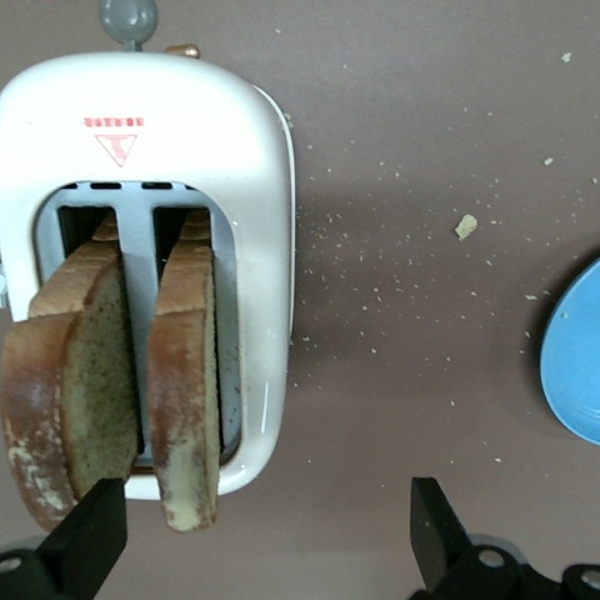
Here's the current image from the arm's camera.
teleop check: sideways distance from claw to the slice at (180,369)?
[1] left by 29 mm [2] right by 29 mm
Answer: [1]
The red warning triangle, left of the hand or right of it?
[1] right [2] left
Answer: [2]
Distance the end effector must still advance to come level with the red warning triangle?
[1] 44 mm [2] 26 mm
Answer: [1]
